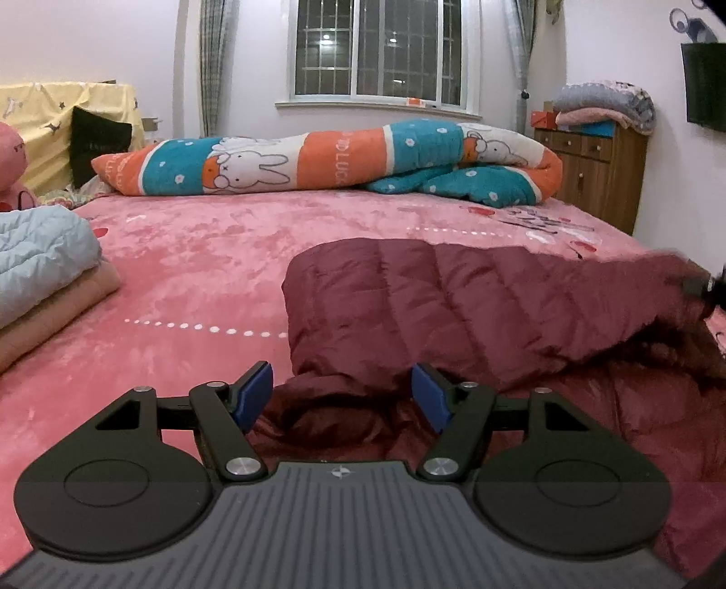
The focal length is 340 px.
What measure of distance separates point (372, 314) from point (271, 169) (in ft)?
2.232

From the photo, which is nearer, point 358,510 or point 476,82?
point 358,510

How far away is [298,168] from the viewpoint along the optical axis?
778mm

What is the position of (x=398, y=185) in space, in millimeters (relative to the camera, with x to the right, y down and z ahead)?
(132, -250, 803)

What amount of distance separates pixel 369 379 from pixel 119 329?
27.1cm

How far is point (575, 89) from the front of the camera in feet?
4.037

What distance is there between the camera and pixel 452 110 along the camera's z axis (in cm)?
201.1

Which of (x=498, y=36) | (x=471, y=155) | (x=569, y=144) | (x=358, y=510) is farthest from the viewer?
(x=498, y=36)

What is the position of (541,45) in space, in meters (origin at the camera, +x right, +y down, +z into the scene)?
(1.405, -1.730, 1.637)

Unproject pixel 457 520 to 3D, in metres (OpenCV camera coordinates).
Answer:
(0.019, 0.040, 0.045)

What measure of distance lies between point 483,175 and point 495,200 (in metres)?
0.085

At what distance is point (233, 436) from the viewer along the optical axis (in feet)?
0.234

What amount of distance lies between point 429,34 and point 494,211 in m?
2.058

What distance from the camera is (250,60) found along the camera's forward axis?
1840mm

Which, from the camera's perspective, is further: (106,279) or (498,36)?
(498,36)

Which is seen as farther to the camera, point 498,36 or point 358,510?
point 498,36

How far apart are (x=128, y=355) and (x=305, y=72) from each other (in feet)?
7.859

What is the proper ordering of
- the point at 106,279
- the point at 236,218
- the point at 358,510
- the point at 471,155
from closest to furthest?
the point at 358,510, the point at 106,279, the point at 236,218, the point at 471,155

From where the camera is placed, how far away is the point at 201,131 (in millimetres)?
1944

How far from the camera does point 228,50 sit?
177.3cm

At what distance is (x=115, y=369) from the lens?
0.229 m

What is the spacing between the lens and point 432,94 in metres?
2.073

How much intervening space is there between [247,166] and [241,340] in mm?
621
